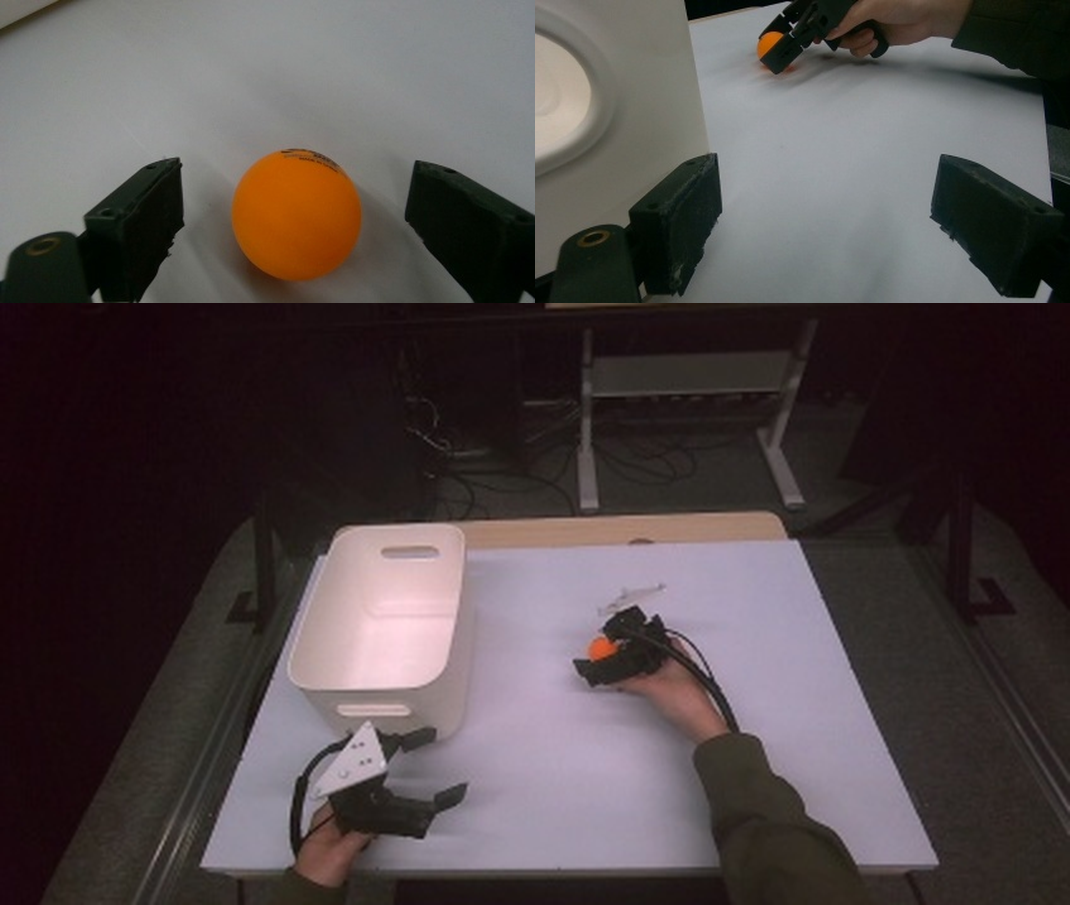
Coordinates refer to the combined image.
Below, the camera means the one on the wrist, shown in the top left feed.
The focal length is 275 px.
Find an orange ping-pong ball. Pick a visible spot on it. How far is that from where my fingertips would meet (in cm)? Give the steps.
Where the fingertips would meet: pixel (288, 167), depth ≈ 11.2 cm
Orange ping-pong ball: pixel (297, 212), depth ≈ 7.4 cm
Forward = object depth - fingertip depth = 7.4 - 11.2 = -3.8 cm
Right of the fingertips ≈ -0.1 cm
Down from the fingertips ≈ 1.0 cm
Straight-line distance = sqrt(forward^2 + right^2 + down^2) = sqrt((-3.8)^2 + (-0.1)^2 + 1.0^2) = 3.9 cm
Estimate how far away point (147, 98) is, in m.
0.14
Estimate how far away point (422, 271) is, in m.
0.10
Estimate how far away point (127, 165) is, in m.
0.12
